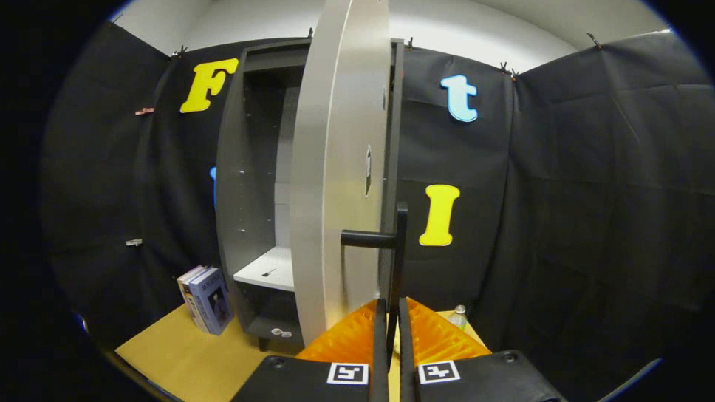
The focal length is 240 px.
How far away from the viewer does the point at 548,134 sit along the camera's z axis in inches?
27.67

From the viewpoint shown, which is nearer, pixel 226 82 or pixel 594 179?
pixel 594 179

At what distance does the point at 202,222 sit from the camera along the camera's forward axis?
2.788 ft

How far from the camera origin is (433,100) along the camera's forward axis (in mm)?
877

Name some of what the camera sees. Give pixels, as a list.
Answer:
- pale grey cabinet door [337, 165]
- tan tabletop [178, 358]

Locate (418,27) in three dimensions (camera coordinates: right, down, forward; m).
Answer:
(0.250, -0.943, 0.835)

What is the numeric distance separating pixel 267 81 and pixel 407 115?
556 mm

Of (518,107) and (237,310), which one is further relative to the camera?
(518,107)

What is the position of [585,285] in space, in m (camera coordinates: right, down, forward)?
(0.728, 0.332, 0.475)

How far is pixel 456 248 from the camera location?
3.158 feet

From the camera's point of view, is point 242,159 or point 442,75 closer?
point 242,159

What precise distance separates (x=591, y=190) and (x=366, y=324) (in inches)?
33.71

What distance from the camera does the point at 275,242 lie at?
729 millimetres

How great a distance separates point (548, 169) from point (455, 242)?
529mm

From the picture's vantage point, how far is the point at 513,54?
831 mm

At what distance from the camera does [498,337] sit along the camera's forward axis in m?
0.860

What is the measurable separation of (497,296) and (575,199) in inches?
25.82

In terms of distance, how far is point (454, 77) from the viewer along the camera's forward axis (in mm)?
856
